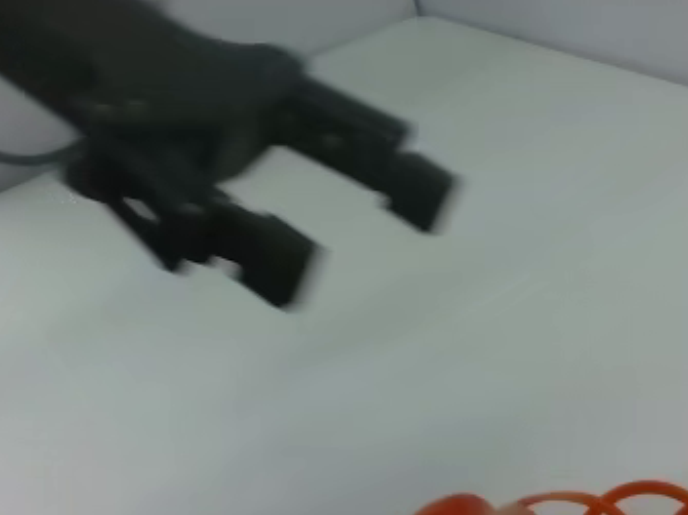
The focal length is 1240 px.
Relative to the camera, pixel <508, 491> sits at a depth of 45.0 cm.
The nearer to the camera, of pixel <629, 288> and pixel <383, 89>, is pixel <629, 288>.
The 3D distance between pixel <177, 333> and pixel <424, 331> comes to 13.9 cm.
